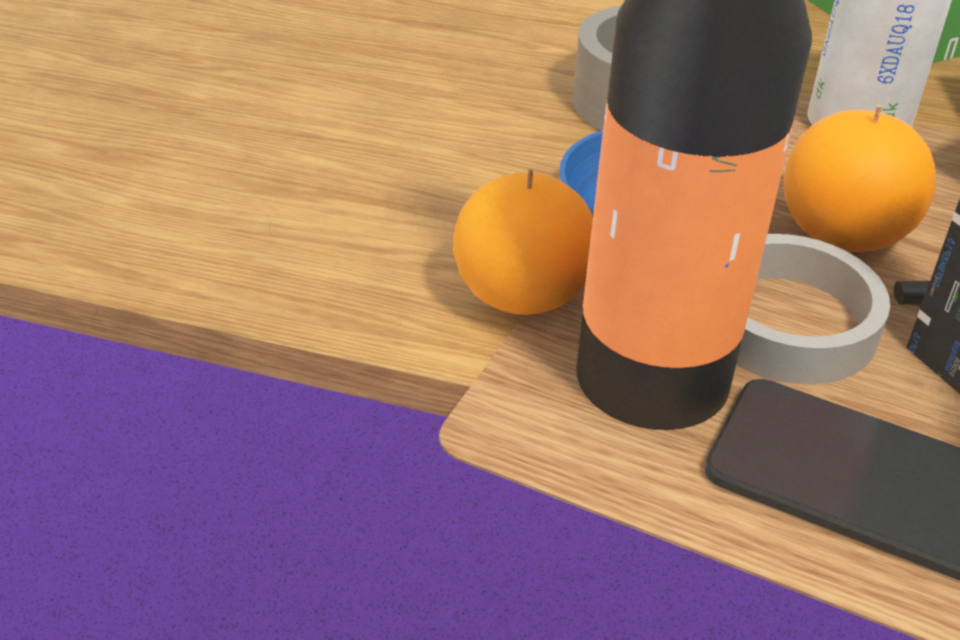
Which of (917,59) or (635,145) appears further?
(917,59)

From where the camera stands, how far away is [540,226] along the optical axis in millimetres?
561

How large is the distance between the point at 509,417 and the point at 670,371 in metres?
0.080

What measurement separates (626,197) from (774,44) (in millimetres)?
86

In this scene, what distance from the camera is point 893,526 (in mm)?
494

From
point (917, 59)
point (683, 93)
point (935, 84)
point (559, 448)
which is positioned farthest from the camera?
point (935, 84)

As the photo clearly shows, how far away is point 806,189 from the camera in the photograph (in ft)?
2.056

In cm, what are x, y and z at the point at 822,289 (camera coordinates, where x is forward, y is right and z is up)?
(62.9, 18.5, 1.7)

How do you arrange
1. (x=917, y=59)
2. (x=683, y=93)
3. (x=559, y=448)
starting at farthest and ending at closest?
(x=917, y=59)
(x=559, y=448)
(x=683, y=93)

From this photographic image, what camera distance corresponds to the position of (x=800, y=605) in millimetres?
1518

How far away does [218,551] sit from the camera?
1.555 metres

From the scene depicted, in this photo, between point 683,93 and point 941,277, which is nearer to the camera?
point 683,93

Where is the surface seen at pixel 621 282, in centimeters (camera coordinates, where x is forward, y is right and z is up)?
(50.2, 6.1, 1.6)

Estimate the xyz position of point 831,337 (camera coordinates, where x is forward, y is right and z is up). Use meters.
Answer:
(0.563, 0.170, -0.008)

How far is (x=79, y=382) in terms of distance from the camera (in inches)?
70.68

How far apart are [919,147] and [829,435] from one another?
18.3cm

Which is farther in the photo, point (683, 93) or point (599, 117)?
point (599, 117)

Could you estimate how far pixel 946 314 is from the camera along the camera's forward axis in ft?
1.845

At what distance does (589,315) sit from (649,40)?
0.145 metres

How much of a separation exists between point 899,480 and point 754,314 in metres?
0.130

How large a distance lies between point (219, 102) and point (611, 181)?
0.374 metres

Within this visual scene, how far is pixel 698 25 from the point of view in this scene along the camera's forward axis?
0.422m

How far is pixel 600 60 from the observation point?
2.375ft
